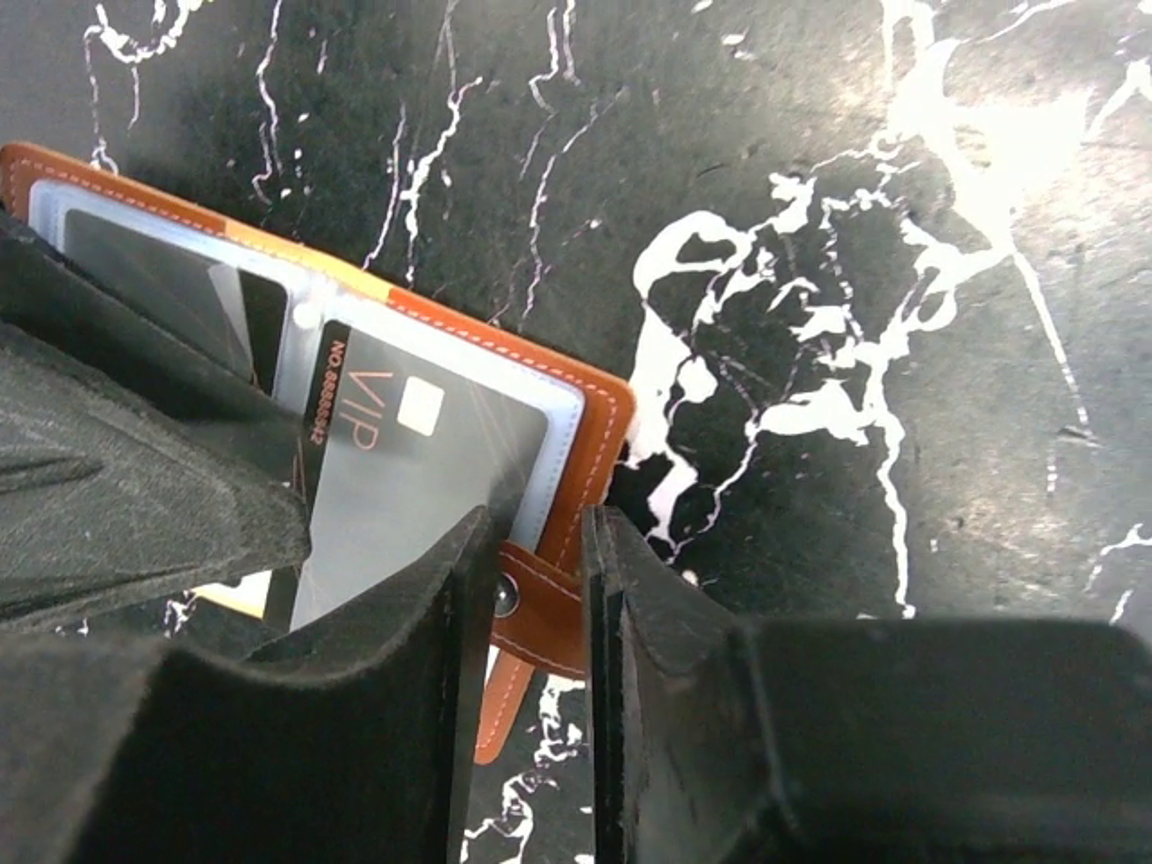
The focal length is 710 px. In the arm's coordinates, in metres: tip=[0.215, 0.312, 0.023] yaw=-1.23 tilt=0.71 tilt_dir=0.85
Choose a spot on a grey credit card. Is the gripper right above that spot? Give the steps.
Grey credit card: pixel (409, 445)
Where the gripper would land: (541, 516)
Offset right in the image ≈ -0.029 m
Offset up in the image ≈ 0.013 m
Image right, in the arm's axes = (cos(yaw), sin(yaw)) = (cos(-1.23), sin(-1.23)) = (0.334, -0.942)
Image up, in the arm's axes = (-sin(yaw), cos(yaw)) = (0.942, 0.334)
Move = offset right × image right + offset up × image up = -0.029 × (0.334, -0.942) + 0.013 × (0.942, 0.334) = (0.003, 0.032) m
New position = tip + move = (0.215, 0.312) + (0.003, 0.032) = (0.218, 0.344) m
Distance to move = √(0.003² + 0.032²) = 0.032 m
Lined up (within 0.02 m)? 0.032 ≥ 0.02, so no
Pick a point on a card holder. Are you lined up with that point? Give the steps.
Card holder: pixel (542, 630)
Where the gripper would land: (541, 516)
Offset right in the image ≈ 0.001 m
Offset up in the image ≈ -0.026 m
Image right, in the arm's axes = (cos(yaw), sin(yaw)) = (cos(-1.23), sin(-1.23)) = (0.334, -0.942)
Image up, in the arm's axes = (-sin(yaw), cos(yaw)) = (0.942, 0.334)
Move = offset right × image right + offset up × image up = 0.001 × (0.334, -0.942) + (-0.026) × (0.942, 0.334) = (-0.024, -0.010) m
New position = tip + move = (0.215, 0.312) + (-0.024, -0.010) = (0.191, 0.302) m
Distance to move = √((-0.024)² + (-0.010)²) = 0.026 m
Lined up (within 0.02 m)? 0.026 ≥ 0.02, so no
